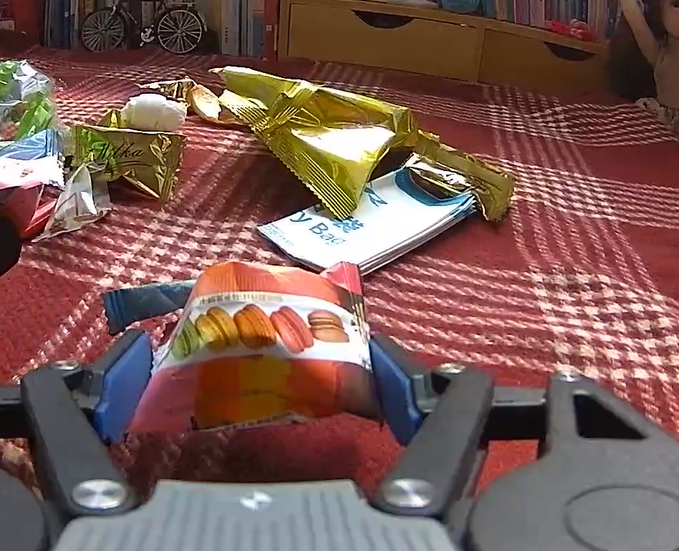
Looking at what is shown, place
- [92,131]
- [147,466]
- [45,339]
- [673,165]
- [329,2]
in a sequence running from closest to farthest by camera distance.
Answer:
[147,466]
[45,339]
[92,131]
[673,165]
[329,2]

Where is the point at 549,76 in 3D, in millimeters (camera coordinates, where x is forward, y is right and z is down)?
(602, 272, -238)

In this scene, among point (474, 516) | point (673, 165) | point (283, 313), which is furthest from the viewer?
point (673, 165)

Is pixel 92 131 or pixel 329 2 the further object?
pixel 329 2

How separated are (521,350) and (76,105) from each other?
1.321ft

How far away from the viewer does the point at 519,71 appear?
606mm

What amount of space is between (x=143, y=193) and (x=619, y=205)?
33.1 centimetres

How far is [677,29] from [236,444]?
1.968ft

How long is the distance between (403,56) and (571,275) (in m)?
0.44

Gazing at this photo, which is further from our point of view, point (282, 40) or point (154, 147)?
point (282, 40)

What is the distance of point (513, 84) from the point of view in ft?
2.02

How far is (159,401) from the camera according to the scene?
0.11 metres

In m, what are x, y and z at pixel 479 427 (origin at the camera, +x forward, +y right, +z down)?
(0.078, 0.022, 0.024)

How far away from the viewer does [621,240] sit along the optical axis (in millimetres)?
316

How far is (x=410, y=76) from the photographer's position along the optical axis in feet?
1.95

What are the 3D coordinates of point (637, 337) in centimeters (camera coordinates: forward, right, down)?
(23.0, 14.5, 3.3)

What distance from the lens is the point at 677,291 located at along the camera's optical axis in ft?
0.88

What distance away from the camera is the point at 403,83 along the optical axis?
1.866 feet

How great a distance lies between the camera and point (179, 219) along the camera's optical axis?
0.916ft

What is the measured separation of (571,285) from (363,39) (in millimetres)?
467

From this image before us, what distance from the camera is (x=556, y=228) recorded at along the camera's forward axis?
1.035ft

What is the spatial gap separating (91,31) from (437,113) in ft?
1.58

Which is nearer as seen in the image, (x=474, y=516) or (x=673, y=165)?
(x=474, y=516)
